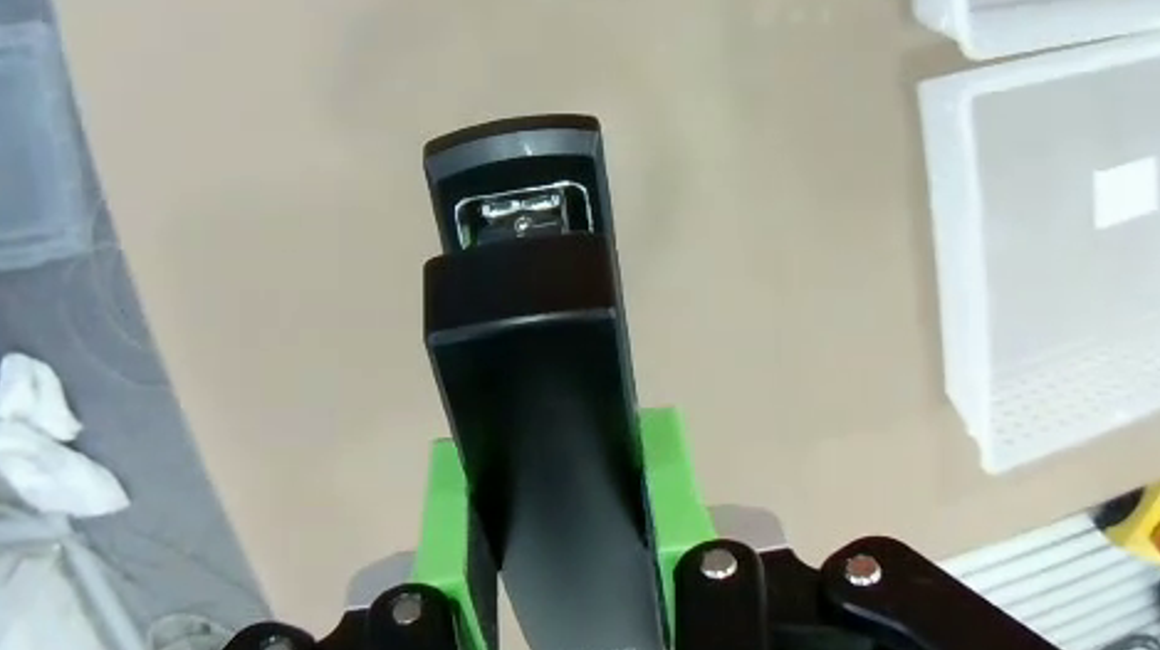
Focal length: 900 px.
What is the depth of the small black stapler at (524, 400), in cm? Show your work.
Real span ≈ 2.6 cm
Edge pixels: (445, 411), (634, 385)
Apparent span = √((634 - 445)² + (411 - 385)²) = 191 px
Distance from the camera = focal length · real span / apparent span = 900 · 2.6 / 191 = 12.3 cm
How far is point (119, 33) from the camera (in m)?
0.42
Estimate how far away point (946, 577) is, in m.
0.10
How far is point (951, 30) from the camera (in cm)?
37.7
